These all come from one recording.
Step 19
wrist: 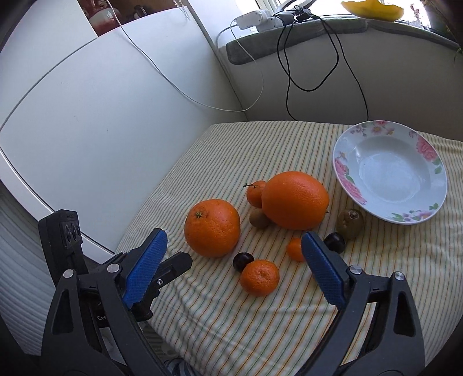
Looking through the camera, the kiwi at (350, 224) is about 5.7 in away.
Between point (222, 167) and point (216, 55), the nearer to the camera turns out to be point (222, 167).
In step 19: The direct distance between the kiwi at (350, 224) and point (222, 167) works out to 9.6 in.
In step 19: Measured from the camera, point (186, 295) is 7.4 in away.
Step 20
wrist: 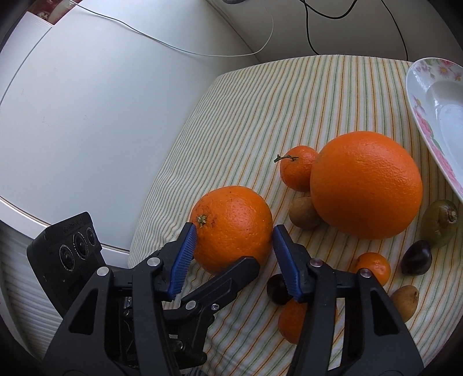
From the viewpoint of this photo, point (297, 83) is 6.9 in away.
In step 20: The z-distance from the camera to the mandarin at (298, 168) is 4.5 in.
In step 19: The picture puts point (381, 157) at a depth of 7.4 in.
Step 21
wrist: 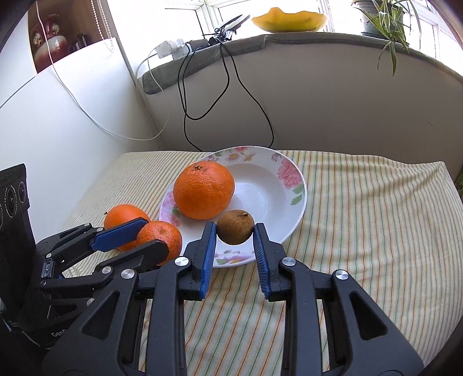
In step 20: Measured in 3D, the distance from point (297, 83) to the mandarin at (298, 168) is 5.0 in.
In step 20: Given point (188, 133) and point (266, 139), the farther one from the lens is point (188, 133).
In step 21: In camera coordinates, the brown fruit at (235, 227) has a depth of 4.5 in.
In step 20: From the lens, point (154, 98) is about 10.7 in away.
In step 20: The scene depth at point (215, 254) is 4.3 in.
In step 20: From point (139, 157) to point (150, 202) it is 3.2 in.
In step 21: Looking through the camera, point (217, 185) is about 7.5 in away.
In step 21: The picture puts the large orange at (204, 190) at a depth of 7.3 in.
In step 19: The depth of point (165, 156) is 16.5 in.
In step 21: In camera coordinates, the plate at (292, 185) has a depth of 7.6 in.
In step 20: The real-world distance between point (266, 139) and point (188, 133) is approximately 6.1 in.
